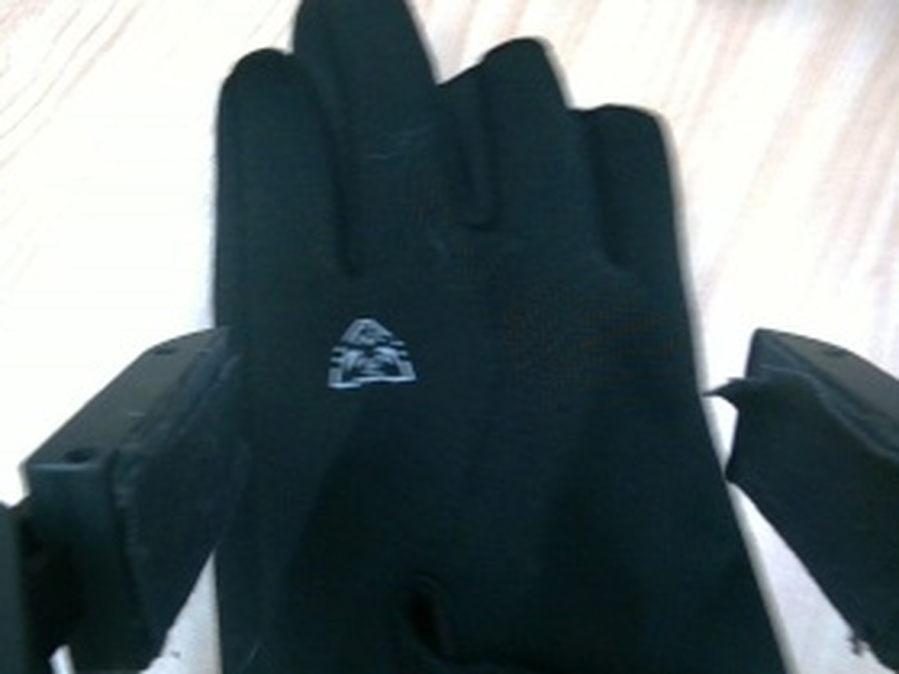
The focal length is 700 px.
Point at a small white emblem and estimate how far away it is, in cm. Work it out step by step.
Position in the image: (368, 353)
Endpoints: (333, 356), (404, 349)
Span in the image = sqrt((404 - 333)**2 + (356 - 349)**2) = 71 px
Real span ~ 1.6 cm
Distance from the camera = focal length * real span / span in the image = 700 * 1.6 / 71 = 15.8 cm
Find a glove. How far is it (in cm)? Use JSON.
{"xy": [491, 607], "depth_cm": 13.3}
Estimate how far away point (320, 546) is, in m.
0.14
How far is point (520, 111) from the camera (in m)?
0.18
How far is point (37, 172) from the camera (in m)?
0.18
